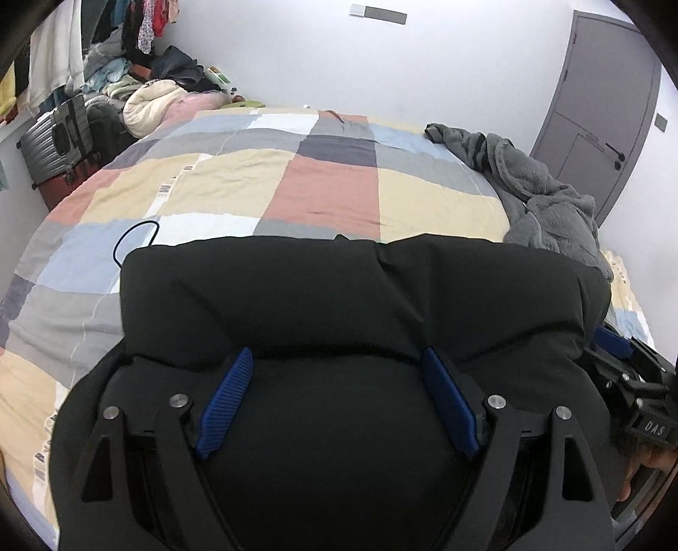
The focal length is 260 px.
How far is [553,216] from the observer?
40.0 centimetres

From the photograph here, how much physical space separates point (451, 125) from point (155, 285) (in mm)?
1974

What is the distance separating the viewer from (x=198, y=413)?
0.064 meters

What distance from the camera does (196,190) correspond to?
15.77 inches

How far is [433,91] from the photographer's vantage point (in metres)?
1.307

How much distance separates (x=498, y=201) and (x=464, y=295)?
54.6 centimetres

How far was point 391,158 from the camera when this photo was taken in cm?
57.5

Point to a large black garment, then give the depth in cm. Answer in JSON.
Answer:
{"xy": [339, 297], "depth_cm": 11.8}

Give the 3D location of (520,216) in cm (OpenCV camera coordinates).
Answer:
(40.1, -13.8, 45.1)

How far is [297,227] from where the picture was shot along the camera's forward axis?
372 millimetres

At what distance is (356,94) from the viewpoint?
1392 millimetres

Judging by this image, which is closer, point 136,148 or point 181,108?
point 136,148

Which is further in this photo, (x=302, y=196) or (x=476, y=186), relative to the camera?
(x=476, y=186)

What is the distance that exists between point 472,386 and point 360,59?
1809 millimetres

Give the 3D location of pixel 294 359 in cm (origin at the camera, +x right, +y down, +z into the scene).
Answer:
(-1.9, 3.7, 11.8)

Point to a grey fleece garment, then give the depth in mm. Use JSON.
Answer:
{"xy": [543, 199], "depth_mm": 446}

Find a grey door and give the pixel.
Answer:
(602, 110)

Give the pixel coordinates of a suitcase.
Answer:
(59,140)

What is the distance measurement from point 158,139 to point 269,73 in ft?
3.823

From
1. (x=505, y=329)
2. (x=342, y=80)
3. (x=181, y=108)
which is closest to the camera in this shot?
(x=505, y=329)

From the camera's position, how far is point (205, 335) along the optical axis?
11.4 cm

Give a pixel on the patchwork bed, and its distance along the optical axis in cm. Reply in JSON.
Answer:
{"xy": [322, 187], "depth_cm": 45.2}
